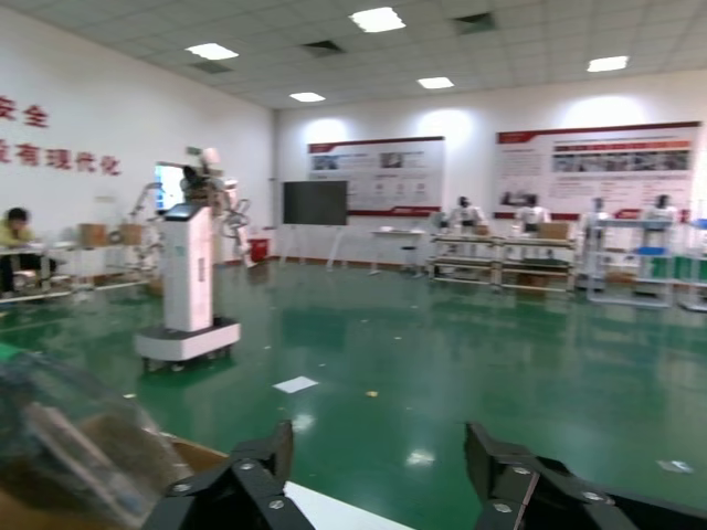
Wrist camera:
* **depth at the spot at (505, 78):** 6.8 m.
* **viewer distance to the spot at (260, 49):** 6.1 m.
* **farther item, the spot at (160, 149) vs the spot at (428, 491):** The spot at (160, 149).
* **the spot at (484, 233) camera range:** 6.7 m.
